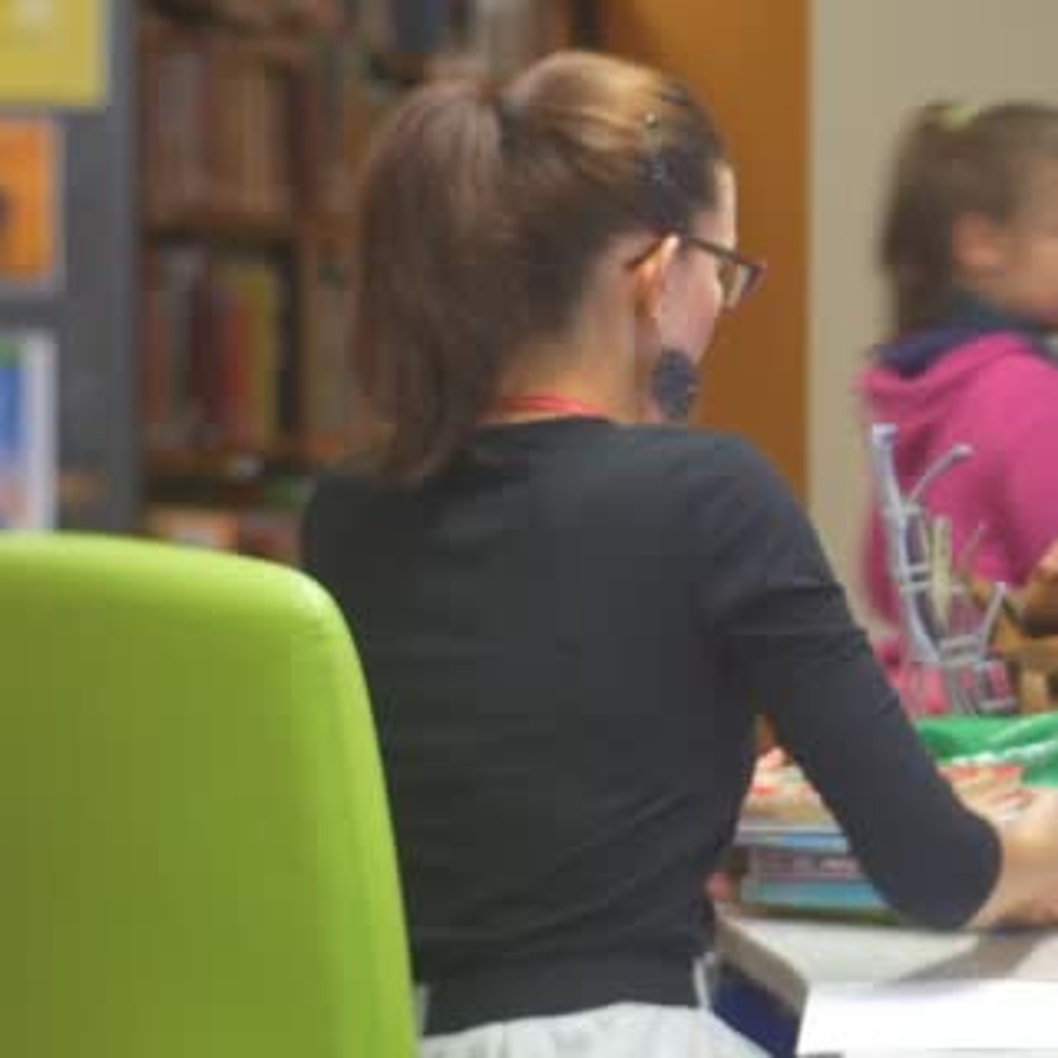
Operator: Say the depth of the red lanyard. (Unit: m)
Robot: about 2.53 m
Operator: The red lanyard at (x=550, y=405) and the eyeglasses at (x=729, y=266): distance, in m?
Robot: about 0.20 m
Operator: Which is the more faraway one, the surface at (x=8, y=11) or the surface at (x=461, y=223)?
Robot: the surface at (x=8, y=11)
Operator: How far does the surface at (x=8, y=11) sit from the surface at (x=583, y=586), in m?
Robot: about 1.43 m
Operator: Report the depth value at the eyeglasses. (Unit: m)
Robot: about 2.66 m
Operator: Between the surface at (x=666, y=824) and the surface at (x=461, y=223), what's the distance, in m?
Robot: about 0.43 m
